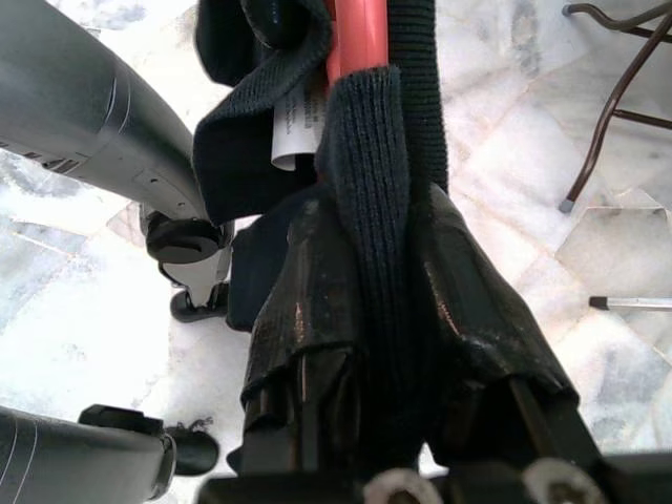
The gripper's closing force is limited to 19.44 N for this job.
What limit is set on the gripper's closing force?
19.44 N
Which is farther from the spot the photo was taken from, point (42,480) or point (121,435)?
Point (121,435).
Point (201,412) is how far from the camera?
Approx. 70.8 centimetres.
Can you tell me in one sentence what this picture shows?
A black gripper holds dark ribbed fabric with a white tag beside a pinkish-red object, above a pale marble-look floor with grey robot-like parts on the left and thin brown metal legs on the right.
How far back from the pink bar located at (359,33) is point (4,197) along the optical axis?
Approx. 72.0 centimetres.
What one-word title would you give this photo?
Gripping
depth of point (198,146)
Approx. 13.3 centimetres.
